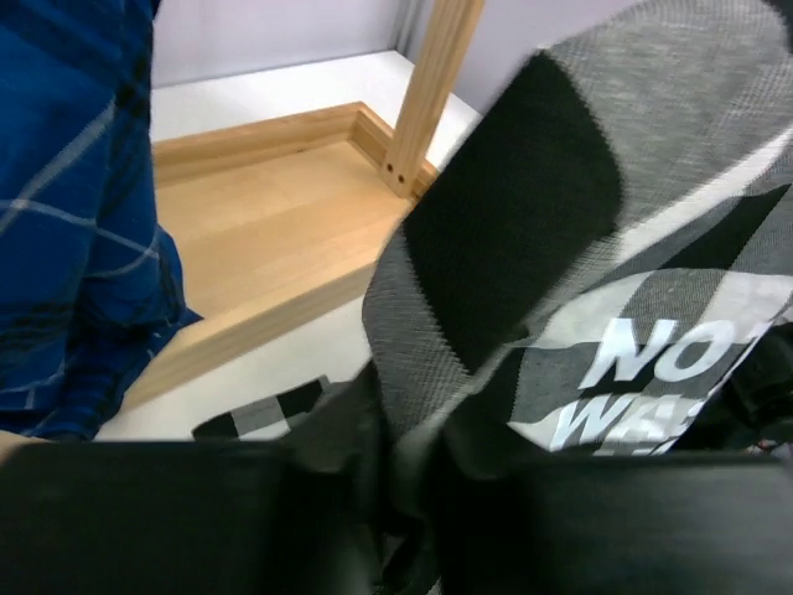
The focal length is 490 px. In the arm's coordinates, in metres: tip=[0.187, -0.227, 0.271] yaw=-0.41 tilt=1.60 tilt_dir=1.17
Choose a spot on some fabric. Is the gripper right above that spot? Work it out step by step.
Fabric: pixel (519, 248)
Going straight down, the gripper lands at: (405, 360)
Gap right in the picture ≈ 0.001 m
Gap up in the picture ≈ -0.025 m, ignoring height (the point only appears above the landing spot because of the viewpoint)
Picture right, in the arm's axes = (cos(yaw), sin(yaw)) = (cos(-0.41), sin(-0.41)) = (0.917, -0.399)
Picture up, in the arm's axes = (-sin(yaw), cos(yaw)) = (0.399, 0.917)
Move = gap right × picture right + gap up × picture up = 0.001 × (0.917, -0.399) + (-0.025) × (0.399, 0.917) = (-0.009, -0.023) m
Goal = tip + move = (0.187, -0.227) + (-0.009, -0.023) = (0.178, -0.250) m
Length of the move = √((-0.009)² + (-0.023)²) = 0.025 m
Lined up (within 0.02 m)? 0.025 ≥ 0.02, so no
